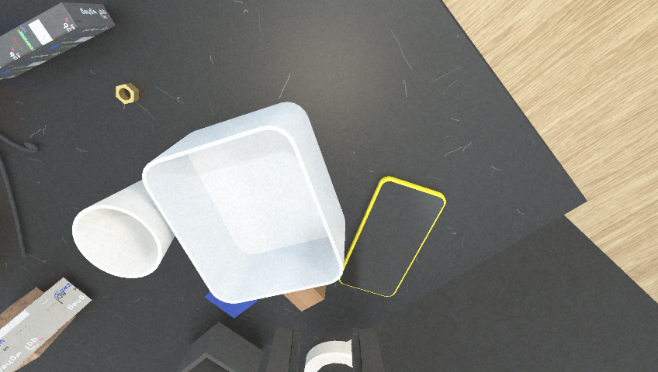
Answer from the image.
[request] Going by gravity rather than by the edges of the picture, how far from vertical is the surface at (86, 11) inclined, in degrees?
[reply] 0°
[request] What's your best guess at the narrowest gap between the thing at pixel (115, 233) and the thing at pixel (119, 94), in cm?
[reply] 7.1 cm
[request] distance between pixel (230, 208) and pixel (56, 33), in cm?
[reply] 19.9 cm
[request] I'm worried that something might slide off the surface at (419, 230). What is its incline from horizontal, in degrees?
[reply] 0°
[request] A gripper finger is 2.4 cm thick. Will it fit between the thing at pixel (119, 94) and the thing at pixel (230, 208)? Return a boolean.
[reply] True
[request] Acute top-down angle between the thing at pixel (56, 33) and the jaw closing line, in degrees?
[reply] 22°
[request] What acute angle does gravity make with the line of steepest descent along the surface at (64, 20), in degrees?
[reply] 90°
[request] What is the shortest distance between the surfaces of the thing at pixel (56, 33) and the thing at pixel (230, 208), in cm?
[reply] 10.4 cm
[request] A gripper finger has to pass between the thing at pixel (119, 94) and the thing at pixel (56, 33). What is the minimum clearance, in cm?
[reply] 4.2 cm
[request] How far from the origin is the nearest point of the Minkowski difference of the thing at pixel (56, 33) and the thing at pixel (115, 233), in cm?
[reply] 12.1 cm
